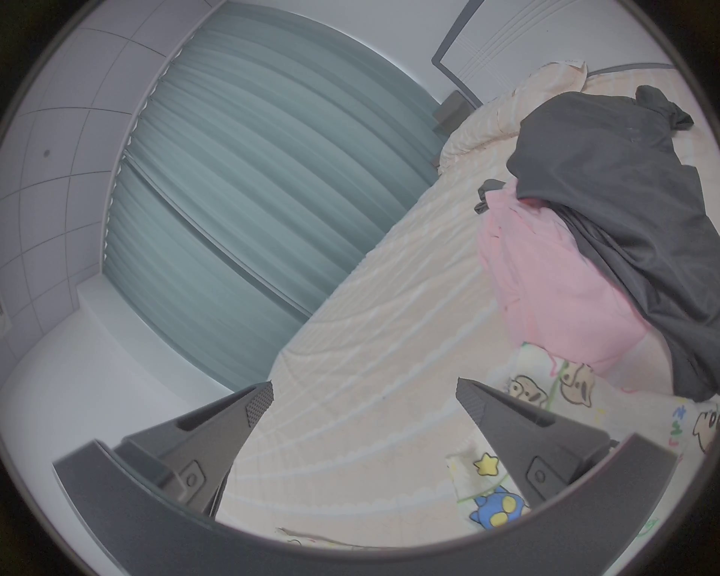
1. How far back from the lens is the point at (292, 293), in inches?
I'd estimate 54.5 in.
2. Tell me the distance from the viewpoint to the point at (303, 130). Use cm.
96.9 cm from the camera.
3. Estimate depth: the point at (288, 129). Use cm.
96.3 cm from the camera.
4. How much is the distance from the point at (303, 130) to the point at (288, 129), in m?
Somewhere around 0.102 m.
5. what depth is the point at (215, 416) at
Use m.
0.048 m from the camera.
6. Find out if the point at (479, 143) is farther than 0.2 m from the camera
Yes
